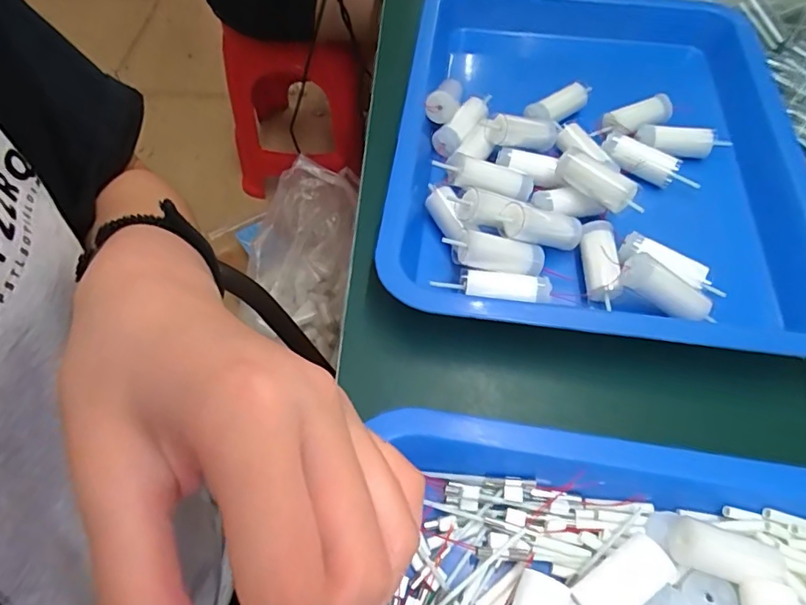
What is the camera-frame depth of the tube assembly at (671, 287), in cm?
29.4
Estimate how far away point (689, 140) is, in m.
0.365
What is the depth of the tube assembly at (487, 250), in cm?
30.5
